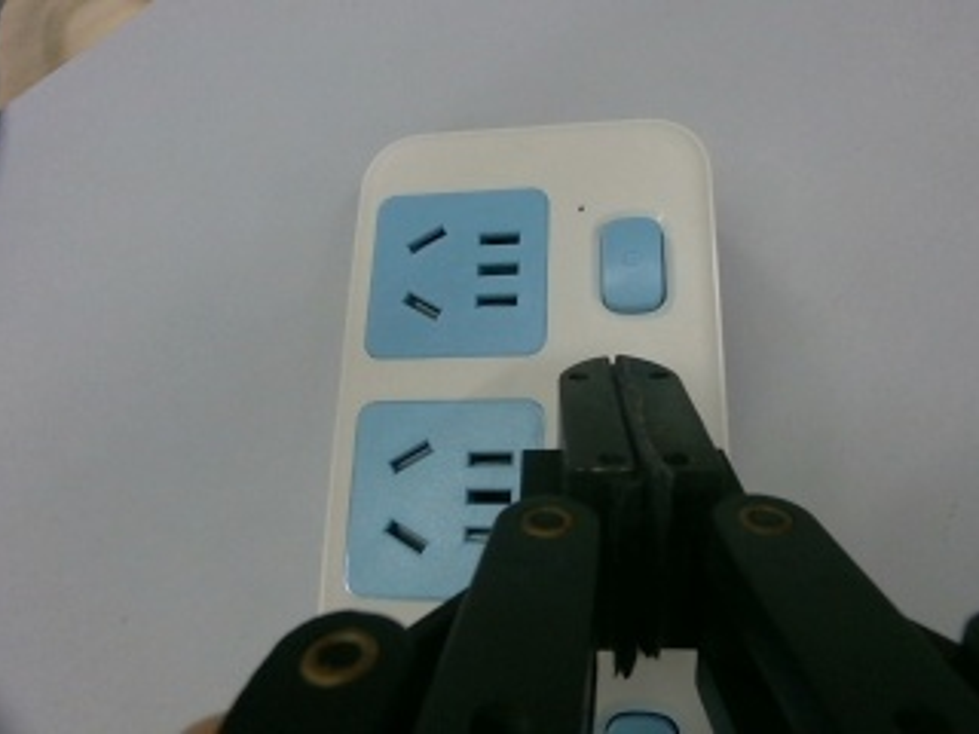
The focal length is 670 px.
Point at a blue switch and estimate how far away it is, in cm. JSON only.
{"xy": [631, 267], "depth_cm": 12.1}
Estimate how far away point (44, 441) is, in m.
0.161
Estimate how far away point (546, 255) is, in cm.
12.4
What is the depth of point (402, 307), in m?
0.125
